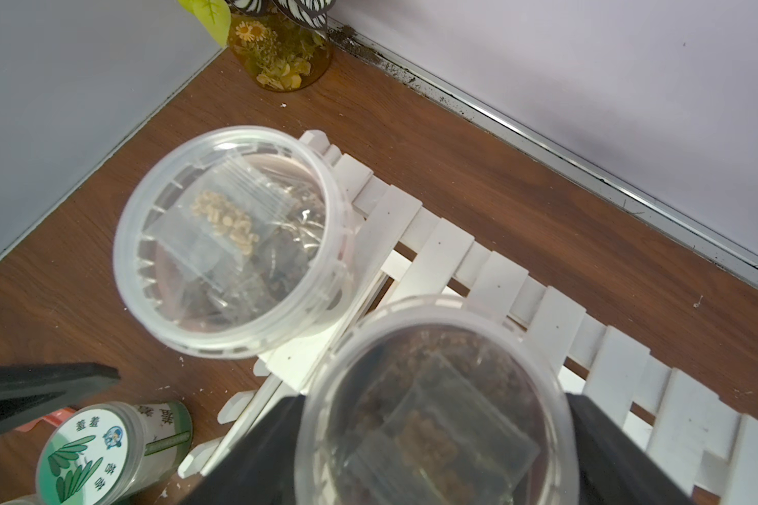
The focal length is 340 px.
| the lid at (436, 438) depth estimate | 3.2 in. |
